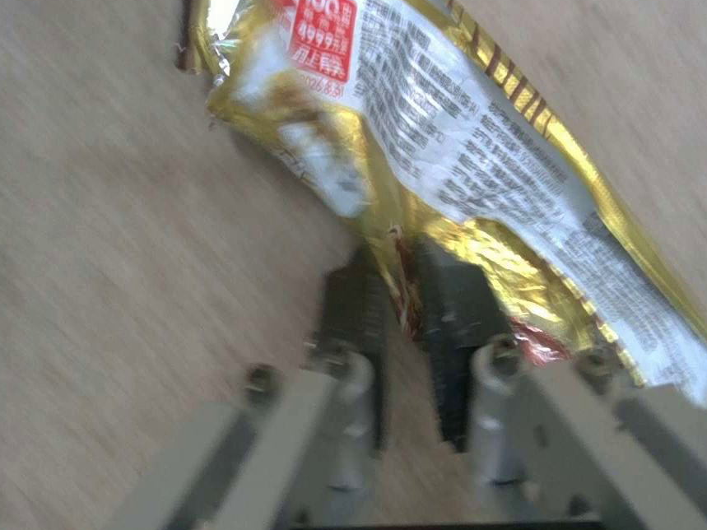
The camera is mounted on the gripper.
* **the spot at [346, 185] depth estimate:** 11.6 centimeters
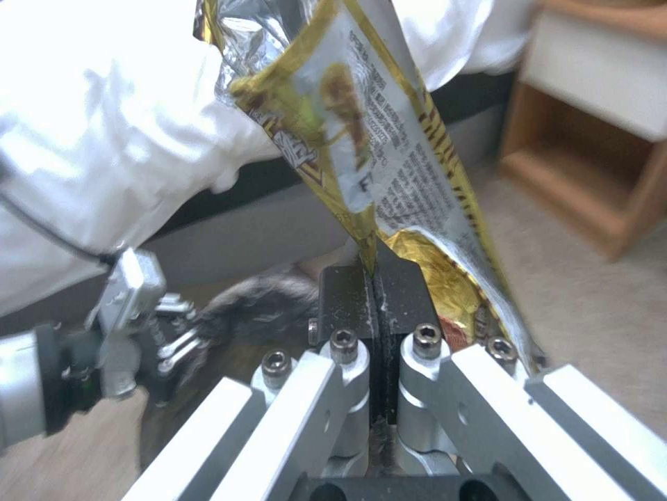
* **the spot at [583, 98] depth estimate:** 77.3 centimeters
